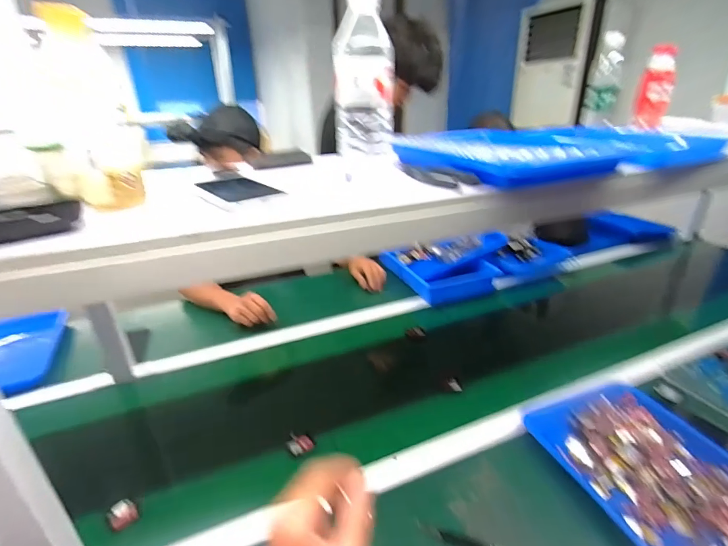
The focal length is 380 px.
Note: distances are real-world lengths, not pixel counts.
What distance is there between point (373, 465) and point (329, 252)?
2.872ft

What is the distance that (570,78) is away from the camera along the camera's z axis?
2014 mm

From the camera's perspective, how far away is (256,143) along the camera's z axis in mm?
1134

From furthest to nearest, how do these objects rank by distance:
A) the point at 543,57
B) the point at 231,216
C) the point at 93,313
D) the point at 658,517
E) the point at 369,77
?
the point at 543,57 > the point at 93,313 > the point at 658,517 > the point at 369,77 > the point at 231,216

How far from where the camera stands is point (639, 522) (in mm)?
500

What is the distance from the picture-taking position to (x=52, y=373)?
89.6 cm

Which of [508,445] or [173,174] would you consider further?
[508,445]

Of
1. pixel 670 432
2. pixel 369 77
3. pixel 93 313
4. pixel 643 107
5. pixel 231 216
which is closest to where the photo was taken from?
pixel 231 216

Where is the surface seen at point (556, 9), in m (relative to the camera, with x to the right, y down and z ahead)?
(1.004, -1.379, 2.006)

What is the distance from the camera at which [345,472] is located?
336mm

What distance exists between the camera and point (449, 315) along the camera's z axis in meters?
1.226

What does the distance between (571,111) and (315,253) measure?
1644mm

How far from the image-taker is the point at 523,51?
2.268 metres

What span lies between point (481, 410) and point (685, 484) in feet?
1.006

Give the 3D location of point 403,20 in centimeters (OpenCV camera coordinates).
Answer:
(11.2, -71.8, 109.2)

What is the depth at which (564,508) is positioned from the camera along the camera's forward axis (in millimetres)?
519

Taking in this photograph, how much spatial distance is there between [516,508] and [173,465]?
76.8 centimetres

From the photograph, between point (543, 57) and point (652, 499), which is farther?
point (543, 57)

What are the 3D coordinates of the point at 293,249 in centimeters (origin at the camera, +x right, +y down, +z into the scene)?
(-25.6, -8.5, 139.2)

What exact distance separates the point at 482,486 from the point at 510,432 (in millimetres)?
109

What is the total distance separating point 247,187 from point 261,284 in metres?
0.950

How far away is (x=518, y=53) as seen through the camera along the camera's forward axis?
2.297m

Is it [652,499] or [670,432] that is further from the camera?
[670,432]
